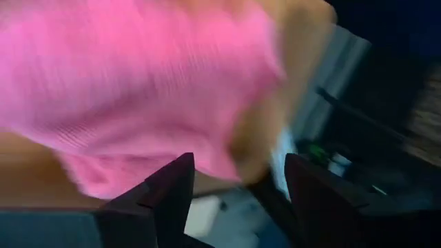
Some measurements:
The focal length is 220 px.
Operator: To get the pink cloth at pixel (x=137, y=82) straight ahead of the gripper, up or down in its camera view?
Robot: up
Operator: Which way is the pink cloth at pixel (x=137, y=82) from the fingertips, left or right, and how far?
Robot: 66mm left
Operator: How far is the pink cloth at pixel (x=137, y=82) beyond where the jaws currently end, along the gripper axis?
Robot: 52mm
